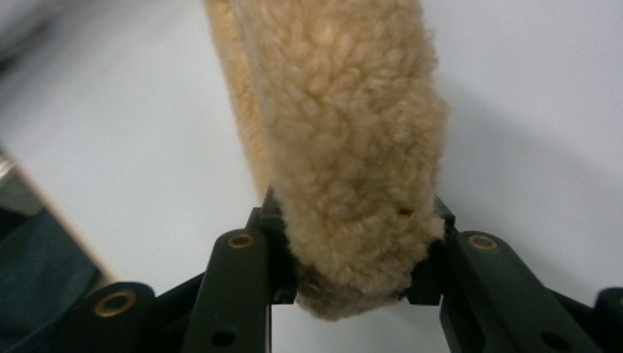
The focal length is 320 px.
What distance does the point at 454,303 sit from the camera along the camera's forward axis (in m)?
0.070

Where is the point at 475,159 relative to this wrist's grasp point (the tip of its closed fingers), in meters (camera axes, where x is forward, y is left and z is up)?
(0.043, -0.071, 0.015)

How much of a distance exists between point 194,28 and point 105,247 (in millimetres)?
152

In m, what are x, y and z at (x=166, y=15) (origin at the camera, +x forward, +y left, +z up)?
(0.227, 0.103, 0.115)

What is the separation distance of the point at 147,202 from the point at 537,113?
21.3cm

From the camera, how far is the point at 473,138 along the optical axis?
0.159 metres

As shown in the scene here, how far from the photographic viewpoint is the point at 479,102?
6.45 inches

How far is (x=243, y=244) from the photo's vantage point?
0.074m

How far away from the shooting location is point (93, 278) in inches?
9.50

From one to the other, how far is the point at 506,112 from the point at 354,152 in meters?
0.131

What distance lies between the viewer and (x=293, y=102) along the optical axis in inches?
2.74

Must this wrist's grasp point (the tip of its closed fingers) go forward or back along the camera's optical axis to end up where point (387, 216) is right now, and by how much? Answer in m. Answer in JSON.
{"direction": "back", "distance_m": 0.041}

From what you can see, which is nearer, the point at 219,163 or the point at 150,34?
the point at 219,163

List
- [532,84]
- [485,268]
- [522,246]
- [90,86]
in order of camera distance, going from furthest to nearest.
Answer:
[90,86], [532,84], [522,246], [485,268]

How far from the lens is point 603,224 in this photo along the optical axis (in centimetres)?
13.7

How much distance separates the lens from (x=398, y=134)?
6.6 centimetres

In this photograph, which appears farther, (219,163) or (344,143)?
(219,163)

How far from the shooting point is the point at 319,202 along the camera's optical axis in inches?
2.83

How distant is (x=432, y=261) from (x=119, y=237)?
174 mm

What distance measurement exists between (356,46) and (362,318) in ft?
0.400

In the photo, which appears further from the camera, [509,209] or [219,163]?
[219,163]

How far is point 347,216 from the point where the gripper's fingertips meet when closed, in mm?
41

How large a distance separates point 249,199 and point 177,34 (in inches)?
5.27

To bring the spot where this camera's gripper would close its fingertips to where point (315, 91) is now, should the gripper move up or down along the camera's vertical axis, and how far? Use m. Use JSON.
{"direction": "up", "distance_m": 0.024}

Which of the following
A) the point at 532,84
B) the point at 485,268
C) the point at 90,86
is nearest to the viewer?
the point at 485,268

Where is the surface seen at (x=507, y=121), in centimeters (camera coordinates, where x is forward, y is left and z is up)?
(15.8, -9.8, 2.7)

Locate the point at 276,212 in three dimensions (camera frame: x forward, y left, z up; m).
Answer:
(0.081, 0.009, -0.009)
